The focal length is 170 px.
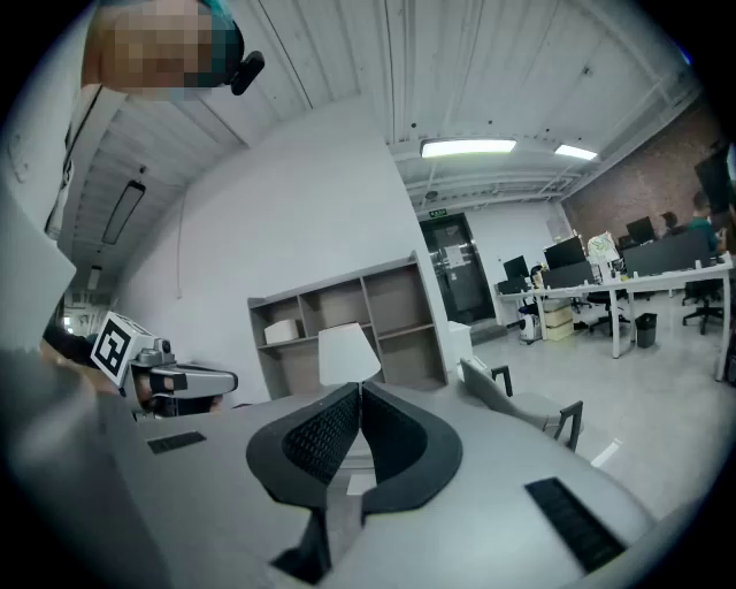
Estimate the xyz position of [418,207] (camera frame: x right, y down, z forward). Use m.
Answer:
(0.944, -1.591, 2.902)

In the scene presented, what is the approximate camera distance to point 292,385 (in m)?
0.904

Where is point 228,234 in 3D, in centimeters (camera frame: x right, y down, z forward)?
(-101.3, -44.7, 104.2)

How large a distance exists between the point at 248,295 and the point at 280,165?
963 millimetres

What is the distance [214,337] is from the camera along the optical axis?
1.007m

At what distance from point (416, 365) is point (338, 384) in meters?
0.482

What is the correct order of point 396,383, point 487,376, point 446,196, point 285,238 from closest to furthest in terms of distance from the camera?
1. point 487,376
2. point 396,383
3. point 285,238
4. point 446,196

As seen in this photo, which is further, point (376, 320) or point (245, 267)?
point (245, 267)

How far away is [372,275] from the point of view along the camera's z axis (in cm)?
78.5

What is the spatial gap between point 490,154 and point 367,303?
3.055 m

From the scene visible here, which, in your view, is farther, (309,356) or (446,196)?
(446,196)

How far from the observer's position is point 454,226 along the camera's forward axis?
3.231 meters

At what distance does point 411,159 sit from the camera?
1.891 m

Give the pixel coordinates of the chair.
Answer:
(518, 404)

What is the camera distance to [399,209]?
89.0 centimetres

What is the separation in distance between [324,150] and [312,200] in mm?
431

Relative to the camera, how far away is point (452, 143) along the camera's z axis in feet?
4.168

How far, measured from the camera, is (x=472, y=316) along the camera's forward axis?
3092 mm
